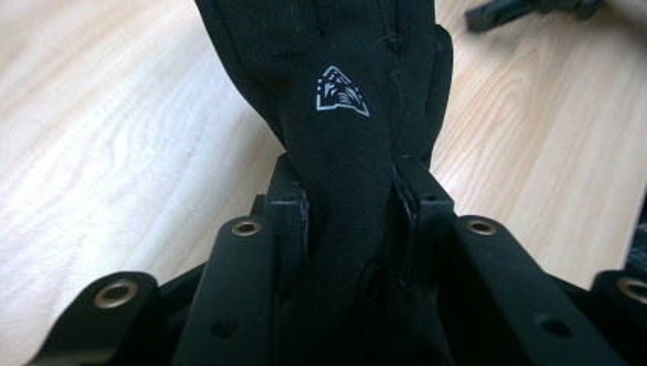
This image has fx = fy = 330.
Q1. how far between the surface at 107,80 and the black glove at 344,115
[mm] A rough figure will do.
A1. 152mm

Q2. What's the distance to the black glove at 344,115 from the camera position? [mm] A rough figure will do.
A2. 91mm

Q3. distance the surface at 295,26 and the surface at 186,124
[mm] A rough figure will do.
A3. 106mm

Q4. How far into the scene is the surface at 186,124, counting from the camera? [mm] A rough figure will do.
A4. 178mm

Q5. The surface at 434,237 is how far from the camera? [mm] A rough figure will do.
A5. 84mm

Q6. Estimate the distance from the camera to the surface at 563,269. [mm] A rough figure will do.
A6. 203mm

Q7. quick check: the surface at 106,192 or the surface at 295,26 closer to cam?
A7. The surface at 295,26

Q8. Measure how far the surface at 106,192 and the surface at 434,237 are from each other. [mm] A rough figure will do.
A8. 154mm

